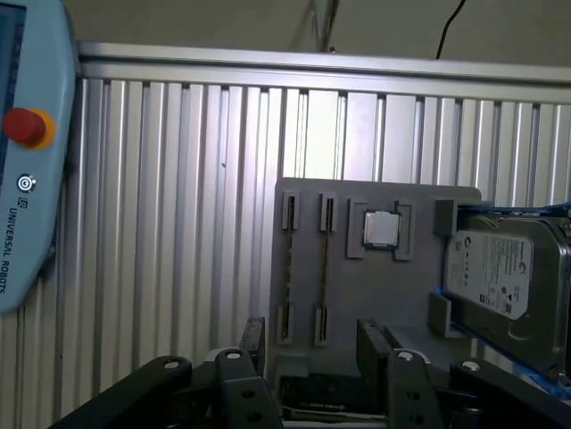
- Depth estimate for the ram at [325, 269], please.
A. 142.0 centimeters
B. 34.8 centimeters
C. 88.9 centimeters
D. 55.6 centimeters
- B
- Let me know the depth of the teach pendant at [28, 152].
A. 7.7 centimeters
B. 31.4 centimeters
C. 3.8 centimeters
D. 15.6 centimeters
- B
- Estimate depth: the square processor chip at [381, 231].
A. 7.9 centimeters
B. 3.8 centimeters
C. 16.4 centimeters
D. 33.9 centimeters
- D
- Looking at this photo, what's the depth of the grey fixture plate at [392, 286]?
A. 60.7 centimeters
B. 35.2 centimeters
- B
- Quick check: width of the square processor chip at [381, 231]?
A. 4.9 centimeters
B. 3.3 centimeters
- B
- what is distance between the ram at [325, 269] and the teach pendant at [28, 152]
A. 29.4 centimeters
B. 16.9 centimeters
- A
